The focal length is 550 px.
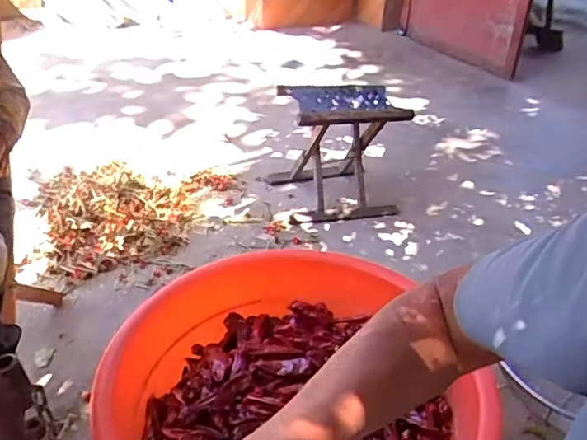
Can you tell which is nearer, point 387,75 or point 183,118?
point 183,118

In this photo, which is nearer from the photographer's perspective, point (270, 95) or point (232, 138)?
point (232, 138)

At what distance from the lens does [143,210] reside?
1548 mm

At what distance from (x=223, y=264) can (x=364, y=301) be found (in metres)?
0.286

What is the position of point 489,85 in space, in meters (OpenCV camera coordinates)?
(0.813, -0.559, 2.281)

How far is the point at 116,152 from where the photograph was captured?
74.57 inches

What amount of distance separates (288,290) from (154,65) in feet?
5.965

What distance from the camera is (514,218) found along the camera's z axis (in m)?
1.513

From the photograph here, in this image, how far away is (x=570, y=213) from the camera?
1.504 meters

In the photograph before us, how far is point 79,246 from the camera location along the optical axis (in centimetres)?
141.7

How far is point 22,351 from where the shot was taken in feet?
3.740

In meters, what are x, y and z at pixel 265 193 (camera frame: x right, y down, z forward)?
(-0.084, -0.081, 1.668)

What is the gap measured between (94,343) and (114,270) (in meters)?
0.221

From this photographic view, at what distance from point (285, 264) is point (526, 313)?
2.364 feet

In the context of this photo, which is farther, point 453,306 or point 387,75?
point 387,75

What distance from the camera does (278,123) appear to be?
203.0cm

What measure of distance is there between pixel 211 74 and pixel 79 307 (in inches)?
61.78

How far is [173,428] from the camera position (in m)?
0.832

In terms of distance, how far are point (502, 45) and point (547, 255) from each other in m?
2.201

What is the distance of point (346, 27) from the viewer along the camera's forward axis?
9.179 feet

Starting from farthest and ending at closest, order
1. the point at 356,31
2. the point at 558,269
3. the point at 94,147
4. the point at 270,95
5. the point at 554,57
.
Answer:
the point at 356,31 > the point at 554,57 > the point at 270,95 > the point at 94,147 > the point at 558,269

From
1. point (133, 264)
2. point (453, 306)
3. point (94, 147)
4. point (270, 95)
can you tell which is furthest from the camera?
point (270, 95)

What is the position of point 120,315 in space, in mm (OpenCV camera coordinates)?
(-393, 216, 1249)
